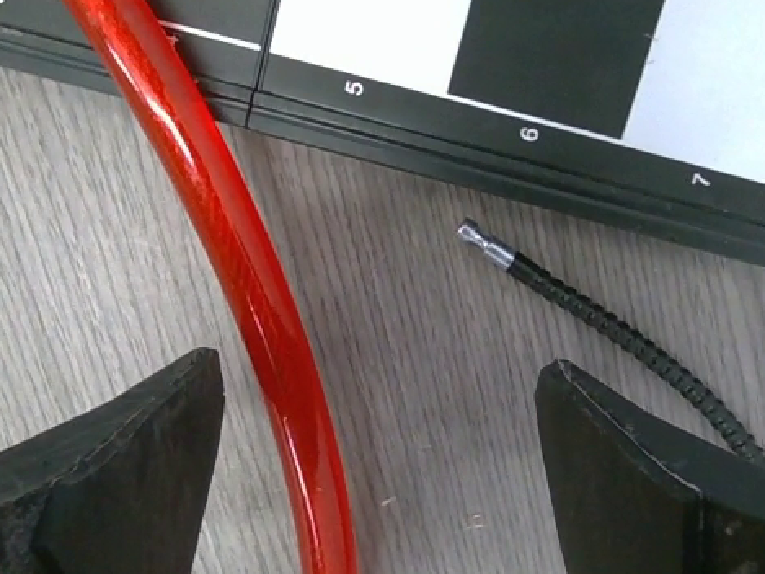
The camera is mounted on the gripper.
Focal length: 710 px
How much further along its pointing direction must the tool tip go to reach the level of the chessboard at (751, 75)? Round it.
4 cm
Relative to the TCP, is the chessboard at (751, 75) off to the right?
Yes
